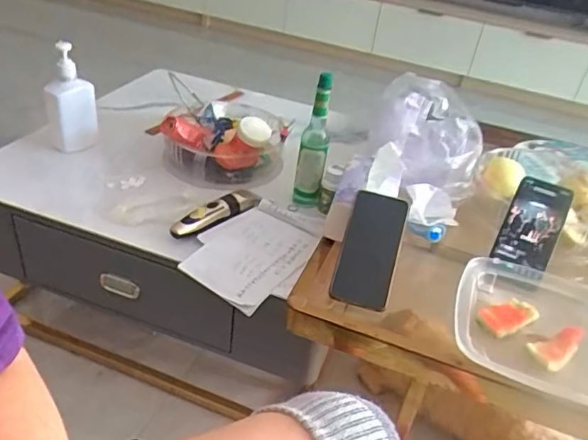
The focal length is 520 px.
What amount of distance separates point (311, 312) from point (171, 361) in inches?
22.51

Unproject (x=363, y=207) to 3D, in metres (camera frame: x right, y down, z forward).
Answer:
(0.098, -0.017, 0.734)

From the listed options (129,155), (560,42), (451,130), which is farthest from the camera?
(560,42)

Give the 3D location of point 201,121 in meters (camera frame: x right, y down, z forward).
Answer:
(-0.190, -0.201, 1.070)

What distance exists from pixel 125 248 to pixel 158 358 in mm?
397

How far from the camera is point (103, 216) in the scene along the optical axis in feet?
2.866

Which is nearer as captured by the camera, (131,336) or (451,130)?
(451,130)

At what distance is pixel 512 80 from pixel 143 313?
2401 millimetres

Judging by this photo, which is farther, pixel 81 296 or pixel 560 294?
pixel 81 296

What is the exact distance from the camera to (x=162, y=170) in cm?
102.3

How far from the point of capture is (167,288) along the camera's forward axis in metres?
0.829

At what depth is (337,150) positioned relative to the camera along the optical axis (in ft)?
4.044

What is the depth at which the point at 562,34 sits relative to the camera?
2.196 m

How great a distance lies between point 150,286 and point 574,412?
619mm

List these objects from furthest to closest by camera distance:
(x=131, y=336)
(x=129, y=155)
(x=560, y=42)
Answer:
(x=560, y=42) > (x=131, y=336) > (x=129, y=155)

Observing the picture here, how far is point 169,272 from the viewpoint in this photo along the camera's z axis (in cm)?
81.6

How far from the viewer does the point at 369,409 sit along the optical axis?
0.442m

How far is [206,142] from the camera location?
990mm

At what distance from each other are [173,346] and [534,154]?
86.6cm

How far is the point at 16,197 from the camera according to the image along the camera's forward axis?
88.2cm

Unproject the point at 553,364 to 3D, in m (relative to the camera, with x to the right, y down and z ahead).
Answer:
(0.302, 0.168, 0.609)

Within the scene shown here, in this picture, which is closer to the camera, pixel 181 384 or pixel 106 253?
pixel 106 253

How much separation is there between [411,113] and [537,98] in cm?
157.2
